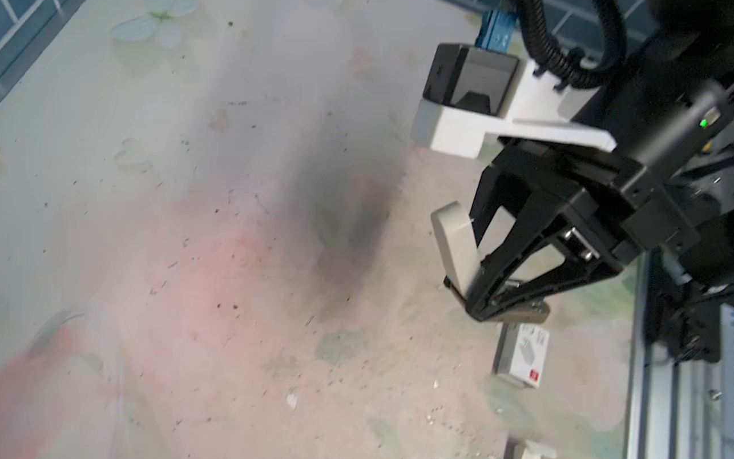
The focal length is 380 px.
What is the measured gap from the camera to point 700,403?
1.470 ft

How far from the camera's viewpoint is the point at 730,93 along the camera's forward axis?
221mm

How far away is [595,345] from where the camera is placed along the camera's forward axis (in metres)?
0.44

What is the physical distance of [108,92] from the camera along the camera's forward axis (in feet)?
1.30

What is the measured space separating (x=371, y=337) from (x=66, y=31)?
479 millimetres

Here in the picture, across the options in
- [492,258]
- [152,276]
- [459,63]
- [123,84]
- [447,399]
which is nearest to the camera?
[459,63]

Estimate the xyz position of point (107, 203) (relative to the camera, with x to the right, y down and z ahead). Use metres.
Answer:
(-0.262, -0.026, 0.347)

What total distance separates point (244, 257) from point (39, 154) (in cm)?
23.8

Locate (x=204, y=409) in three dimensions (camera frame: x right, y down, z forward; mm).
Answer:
(-141, 146, 301)

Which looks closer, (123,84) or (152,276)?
(152,276)

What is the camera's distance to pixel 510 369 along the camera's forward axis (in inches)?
15.18

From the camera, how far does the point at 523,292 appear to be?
0.817 ft

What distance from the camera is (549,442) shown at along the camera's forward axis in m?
0.39

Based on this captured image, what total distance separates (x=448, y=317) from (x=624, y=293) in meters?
0.21

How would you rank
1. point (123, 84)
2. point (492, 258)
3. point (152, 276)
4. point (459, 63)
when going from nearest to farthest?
point (459, 63)
point (492, 258)
point (152, 276)
point (123, 84)

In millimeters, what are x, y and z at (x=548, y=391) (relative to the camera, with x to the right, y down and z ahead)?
(170, 150, 406)

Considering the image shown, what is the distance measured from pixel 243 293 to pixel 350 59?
31.3 cm

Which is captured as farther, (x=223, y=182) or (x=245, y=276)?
(x=223, y=182)

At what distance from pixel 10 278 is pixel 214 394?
21.6cm

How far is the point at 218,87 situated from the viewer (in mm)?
440

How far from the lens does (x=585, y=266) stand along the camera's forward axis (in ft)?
0.78

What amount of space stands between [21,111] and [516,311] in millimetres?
500

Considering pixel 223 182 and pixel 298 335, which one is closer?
pixel 298 335
